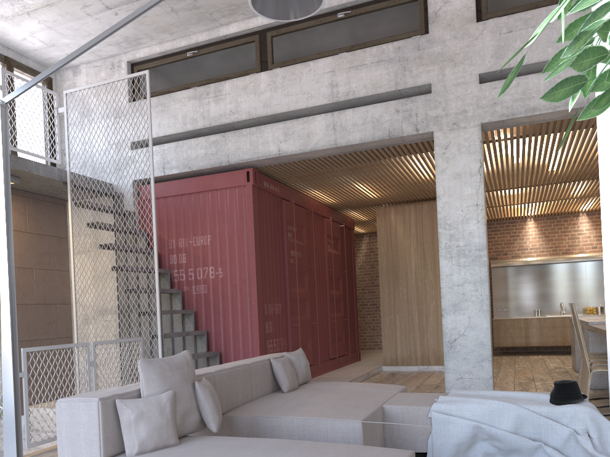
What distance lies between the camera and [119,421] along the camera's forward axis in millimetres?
3022

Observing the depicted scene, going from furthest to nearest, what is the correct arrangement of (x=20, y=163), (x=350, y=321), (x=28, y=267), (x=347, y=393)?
1. (x=350, y=321)
2. (x=28, y=267)
3. (x=20, y=163)
4. (x=347, y=393)

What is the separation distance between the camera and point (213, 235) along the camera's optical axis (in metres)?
7.59

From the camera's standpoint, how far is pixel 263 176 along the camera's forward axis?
7.80m

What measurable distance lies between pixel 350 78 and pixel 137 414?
5156 millimetres

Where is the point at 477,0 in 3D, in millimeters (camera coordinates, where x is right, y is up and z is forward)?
(1970, 2565, 6628)

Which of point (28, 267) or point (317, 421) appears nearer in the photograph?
point (317, 421)

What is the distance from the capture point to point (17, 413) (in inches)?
137

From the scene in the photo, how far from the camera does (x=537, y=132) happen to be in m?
6.76

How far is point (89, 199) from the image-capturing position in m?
8.32

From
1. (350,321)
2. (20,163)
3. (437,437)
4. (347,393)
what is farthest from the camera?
(350,321)

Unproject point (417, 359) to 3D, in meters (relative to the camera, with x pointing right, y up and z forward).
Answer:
(2.14, -2.47, 10.01)

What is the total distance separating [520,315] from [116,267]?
9.67m

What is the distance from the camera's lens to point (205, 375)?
12.9 ft

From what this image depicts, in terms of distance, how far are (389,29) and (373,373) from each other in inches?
221

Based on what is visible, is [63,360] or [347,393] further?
[63,360]

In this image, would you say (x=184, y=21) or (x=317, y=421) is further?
(x=184, y=21)

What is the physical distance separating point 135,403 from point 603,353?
589cm

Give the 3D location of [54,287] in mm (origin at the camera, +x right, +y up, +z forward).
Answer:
(-3681, -864, 7882)

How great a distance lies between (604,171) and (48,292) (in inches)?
309

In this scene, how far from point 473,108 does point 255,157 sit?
9.06ft

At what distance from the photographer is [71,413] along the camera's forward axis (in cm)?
297

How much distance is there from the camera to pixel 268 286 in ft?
25.0
